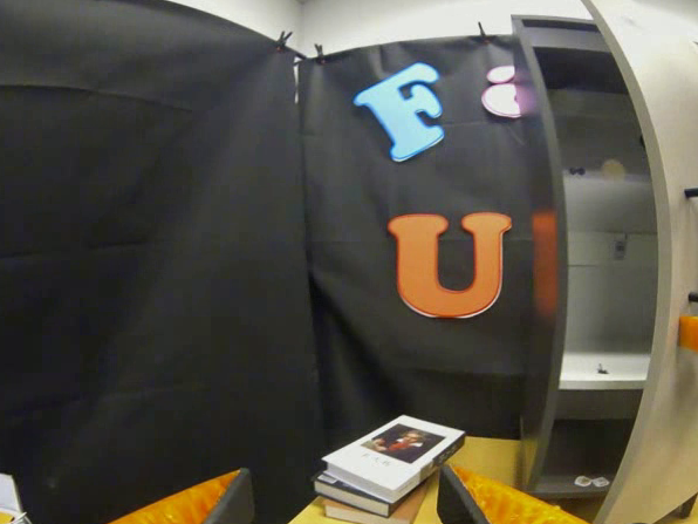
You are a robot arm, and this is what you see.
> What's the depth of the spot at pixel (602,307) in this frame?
0.599 m
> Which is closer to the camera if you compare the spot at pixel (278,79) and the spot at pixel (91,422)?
the spot at pixel (91,422)
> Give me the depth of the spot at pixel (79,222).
0.572 m
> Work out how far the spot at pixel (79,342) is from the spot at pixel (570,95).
1.142 m
